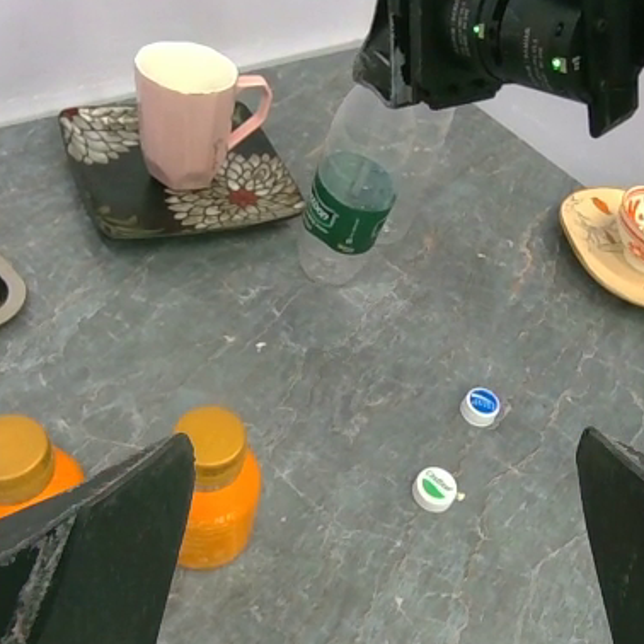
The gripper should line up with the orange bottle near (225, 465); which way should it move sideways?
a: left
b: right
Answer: a
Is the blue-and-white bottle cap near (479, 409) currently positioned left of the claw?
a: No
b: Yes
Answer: a
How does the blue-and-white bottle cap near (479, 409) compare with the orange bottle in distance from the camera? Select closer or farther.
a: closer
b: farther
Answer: b
